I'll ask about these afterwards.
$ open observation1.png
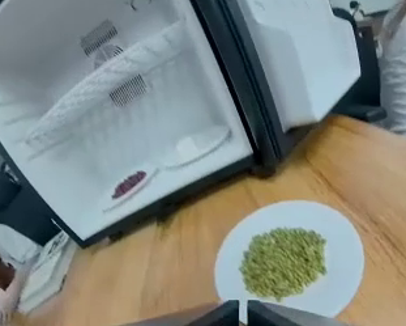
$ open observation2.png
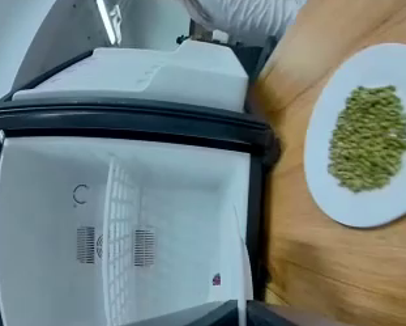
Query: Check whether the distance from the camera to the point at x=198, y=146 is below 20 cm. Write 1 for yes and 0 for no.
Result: 0
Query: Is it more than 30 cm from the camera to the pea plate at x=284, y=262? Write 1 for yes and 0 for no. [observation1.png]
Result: 0
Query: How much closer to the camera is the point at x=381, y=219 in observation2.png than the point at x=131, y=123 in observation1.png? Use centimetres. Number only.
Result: 41
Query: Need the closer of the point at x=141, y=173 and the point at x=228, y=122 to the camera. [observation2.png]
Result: point at x=228, y=122
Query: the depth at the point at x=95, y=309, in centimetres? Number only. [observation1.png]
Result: 25
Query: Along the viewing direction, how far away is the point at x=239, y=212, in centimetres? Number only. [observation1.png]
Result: 28
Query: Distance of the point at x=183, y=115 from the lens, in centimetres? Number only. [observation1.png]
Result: 50
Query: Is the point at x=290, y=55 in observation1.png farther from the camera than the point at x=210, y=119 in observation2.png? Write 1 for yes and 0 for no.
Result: 0
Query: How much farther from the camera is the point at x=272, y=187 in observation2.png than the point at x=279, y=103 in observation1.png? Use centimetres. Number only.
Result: 5
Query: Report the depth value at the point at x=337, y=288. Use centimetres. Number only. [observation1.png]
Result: 11
